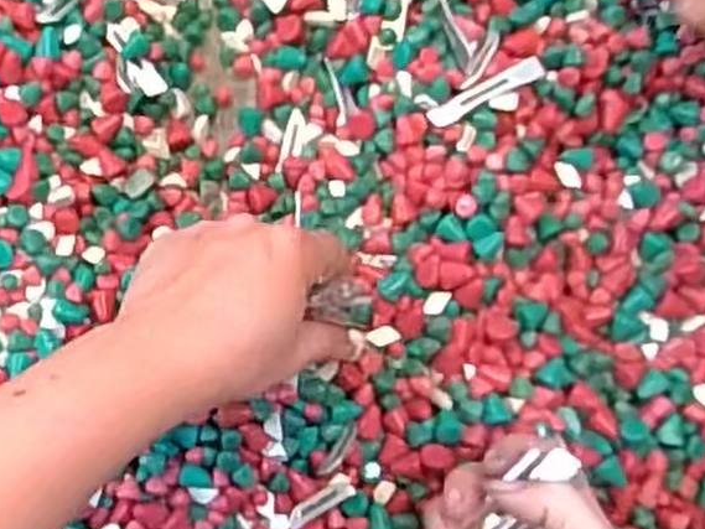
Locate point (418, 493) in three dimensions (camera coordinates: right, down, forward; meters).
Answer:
(0.031, 0.113, 0.463)

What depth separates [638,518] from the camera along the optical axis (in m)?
0.495

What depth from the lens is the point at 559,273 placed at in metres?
0.511

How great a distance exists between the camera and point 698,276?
512 millimetres

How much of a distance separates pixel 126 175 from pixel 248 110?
0.075 metres

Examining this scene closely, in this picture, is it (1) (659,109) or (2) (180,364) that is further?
(1) (659,109)

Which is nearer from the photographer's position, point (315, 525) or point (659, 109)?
point (315, 525)

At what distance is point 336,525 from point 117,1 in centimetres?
29.3

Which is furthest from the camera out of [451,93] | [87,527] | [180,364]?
[451,93]

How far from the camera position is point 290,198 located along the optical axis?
1.647ft

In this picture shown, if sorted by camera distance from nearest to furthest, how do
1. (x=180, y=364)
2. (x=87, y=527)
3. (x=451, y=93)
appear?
1. (x=180, y=364)
2. (x=87, y=527)
3. (x=451, y=93)

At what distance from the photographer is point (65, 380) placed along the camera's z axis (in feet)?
1.076

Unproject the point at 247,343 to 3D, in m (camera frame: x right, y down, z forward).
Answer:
(-0.042, 0.031, 0.365)

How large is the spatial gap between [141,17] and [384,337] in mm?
212

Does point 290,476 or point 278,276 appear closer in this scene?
point 278,276

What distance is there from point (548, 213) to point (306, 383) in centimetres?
15.7

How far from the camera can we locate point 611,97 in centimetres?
52.2

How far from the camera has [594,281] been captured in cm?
51.1

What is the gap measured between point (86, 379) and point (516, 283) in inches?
9.86

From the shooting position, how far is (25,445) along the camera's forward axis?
30.5 centimetres

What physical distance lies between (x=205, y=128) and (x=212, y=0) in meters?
0.071

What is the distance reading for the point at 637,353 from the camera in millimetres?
505

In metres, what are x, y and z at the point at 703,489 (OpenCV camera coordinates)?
(0.176, 0.117, 0.508)
